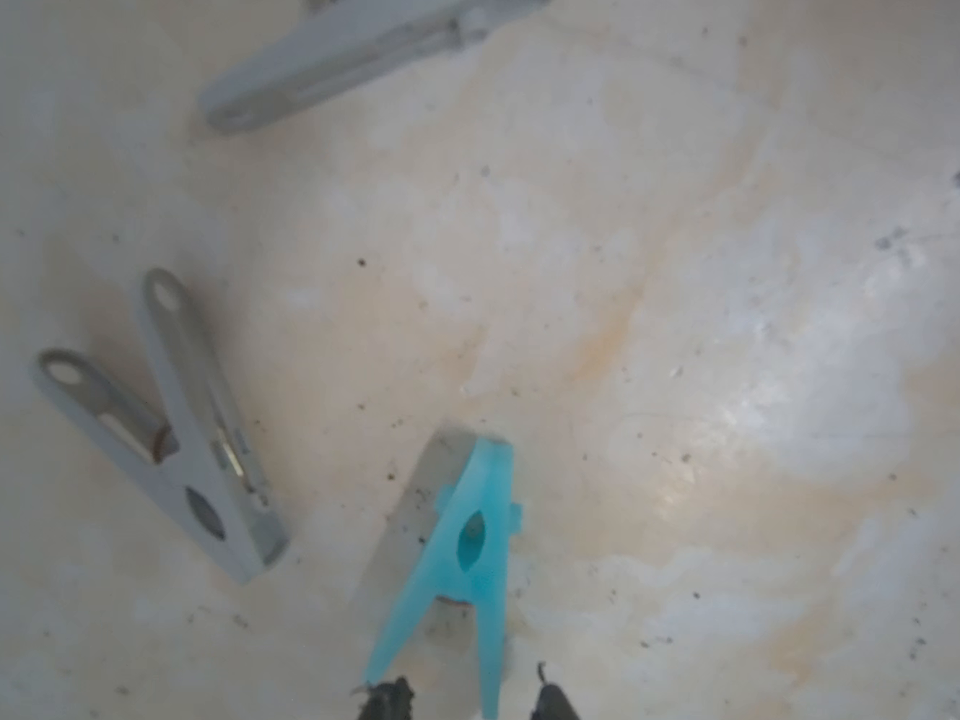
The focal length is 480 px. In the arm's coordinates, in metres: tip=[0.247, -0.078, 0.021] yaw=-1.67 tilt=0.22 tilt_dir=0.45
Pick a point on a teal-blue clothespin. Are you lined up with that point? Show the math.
Teal-blue clothespin: pixel (465, 557)
Where the gripper would land: (457, 654)
Gap right in the picture ~ 0.003 m
Gap up in the picture ~ 0.026 m
Picture right, in the arm's axes = (cos(yaw), sin(yaw)) = (cos(-1.67), sin(-1.67)) = (-0.099, -0.995)
Picture up, in the arm's axes = (-sin(yaw), cos(yaw)) = (0.995, -0.099)
Move = gap right * picture right + gap up * picture up = 0.003 * (-0.099, -0.995) + 0.026 * (0.995, -0.099) = (0.026, -0.006) m
Target = tip + move = (0.247, -0.078) + (0.026, -0.006) = (0.273, -0.084) m
Distance to move = sqrt(0.026**2 + (-0.006)**2) = 0.027 m
Lined up (within 0.02 m)? 0.027 >= 0.02, so no
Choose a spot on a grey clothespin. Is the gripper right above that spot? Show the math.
Grey clothespin: pixel (178, 429)
Where the gripper would land: (457, 654)
Gap right in the picture ~ -0.048 m
Gap up in the picture ~ 0.049 m
Picture right, in the arm's axes = (cos(yaw), sin(yaw)) = (cos(-1.67), sin(-1.67)) = (-0.099, -0.995)
Picture up, in the arm's axes = (-sin(yaw), cos(yaw)) = (0.995, -0.099)
Move = gap right * picture right + gap up * picture up = -0.048 * (-0.099, -0.995) + 0.049 * (0.995, -0.099) = (0.054, 0.043) m
Target = tip + move = (0.247, -0.078) + (0.054, 0.043) = (0.301, -0.035) m
Distance to move = sqrt(0.054**2 + 0.043**2) = 0.069 m
Lined up (within 0.02 m)? 0.069 >= 0.02, so no
